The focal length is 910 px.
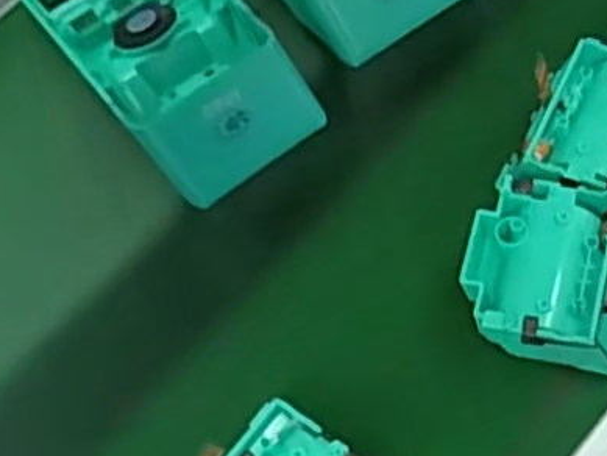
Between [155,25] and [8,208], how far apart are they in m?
0.134

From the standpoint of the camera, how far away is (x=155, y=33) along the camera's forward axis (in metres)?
0.520

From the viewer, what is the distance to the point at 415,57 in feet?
1.681

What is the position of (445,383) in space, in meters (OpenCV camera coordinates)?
(0.067, 0.073, 0.426)

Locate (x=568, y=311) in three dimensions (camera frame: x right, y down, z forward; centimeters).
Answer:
(11.2, 3.5, 37.6)

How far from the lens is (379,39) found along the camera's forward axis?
1.571ft

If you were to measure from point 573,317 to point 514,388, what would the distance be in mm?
55

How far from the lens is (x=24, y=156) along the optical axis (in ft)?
1.864

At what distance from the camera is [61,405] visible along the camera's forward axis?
0.469 metres

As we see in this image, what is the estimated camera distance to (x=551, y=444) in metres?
0.394

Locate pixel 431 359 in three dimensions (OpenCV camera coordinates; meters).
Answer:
(0.061, 0.063, 0.436)

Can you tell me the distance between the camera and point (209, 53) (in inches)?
20.36

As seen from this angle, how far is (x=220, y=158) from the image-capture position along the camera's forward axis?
18.06 inches

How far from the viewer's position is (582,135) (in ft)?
1.354

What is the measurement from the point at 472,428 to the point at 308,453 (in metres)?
0.084
